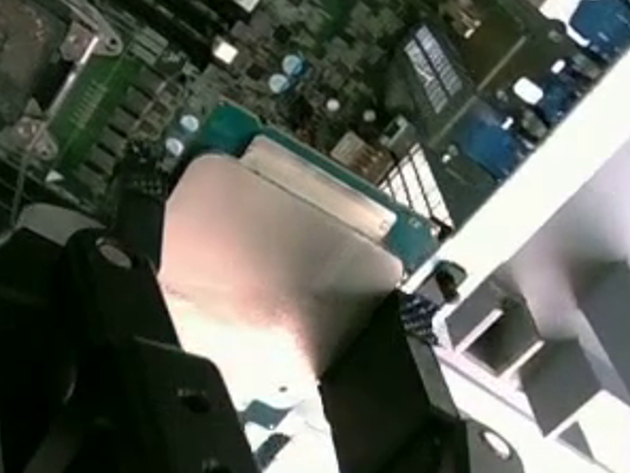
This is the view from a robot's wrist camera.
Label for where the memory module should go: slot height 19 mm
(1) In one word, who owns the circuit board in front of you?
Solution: Unknown
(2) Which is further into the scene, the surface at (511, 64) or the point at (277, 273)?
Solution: the surface at (511, 64)
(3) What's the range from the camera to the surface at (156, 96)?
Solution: 36.0 cm
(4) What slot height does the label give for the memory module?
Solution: The label gives a slot height of 19 mm.
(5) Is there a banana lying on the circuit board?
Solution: No, there isn't.
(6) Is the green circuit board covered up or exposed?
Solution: Exposed
